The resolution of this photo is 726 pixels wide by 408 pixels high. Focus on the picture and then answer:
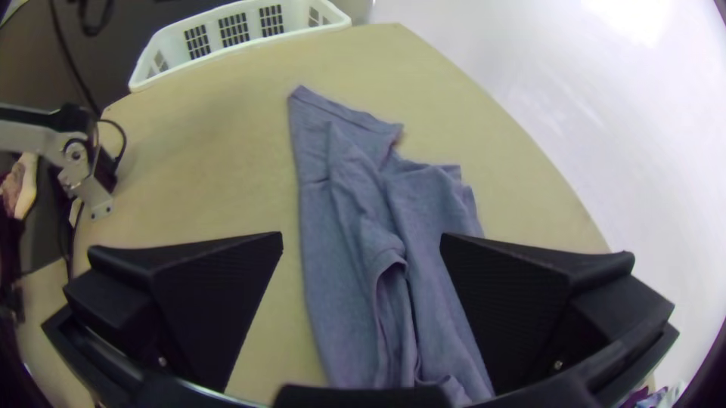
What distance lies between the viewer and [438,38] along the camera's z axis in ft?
2.12

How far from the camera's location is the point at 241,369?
0.17 meters

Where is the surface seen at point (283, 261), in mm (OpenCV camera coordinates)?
(-78, 86, 235)

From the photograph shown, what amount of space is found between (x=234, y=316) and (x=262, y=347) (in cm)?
16.9

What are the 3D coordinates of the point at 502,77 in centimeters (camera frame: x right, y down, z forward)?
(32.0, -22.1, 50.8)

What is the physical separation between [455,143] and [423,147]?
2.05 inches

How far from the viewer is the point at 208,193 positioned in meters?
0.27

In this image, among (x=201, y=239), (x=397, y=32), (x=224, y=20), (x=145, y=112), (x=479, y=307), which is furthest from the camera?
(x=224, y=20)

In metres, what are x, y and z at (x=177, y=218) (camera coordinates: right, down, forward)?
(-0.217, 0.053, 0.243)

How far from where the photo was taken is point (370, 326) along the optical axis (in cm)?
20.7

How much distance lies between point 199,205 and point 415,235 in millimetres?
246

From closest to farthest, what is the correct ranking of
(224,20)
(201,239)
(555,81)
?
(201,239), (555,81), (224,20)

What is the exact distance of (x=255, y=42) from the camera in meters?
0.46

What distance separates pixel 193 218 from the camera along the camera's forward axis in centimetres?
24.7

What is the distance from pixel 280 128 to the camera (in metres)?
0.34

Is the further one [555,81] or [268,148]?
[555,81]

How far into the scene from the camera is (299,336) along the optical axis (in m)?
0.20

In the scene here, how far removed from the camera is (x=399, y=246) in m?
0.24

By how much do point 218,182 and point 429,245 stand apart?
0.824ft

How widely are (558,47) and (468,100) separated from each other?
0.761 ft

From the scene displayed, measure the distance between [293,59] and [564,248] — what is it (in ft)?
1.78

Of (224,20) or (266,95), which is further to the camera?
(224,20)

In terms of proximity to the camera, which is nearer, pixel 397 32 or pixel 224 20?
pixel 397 32
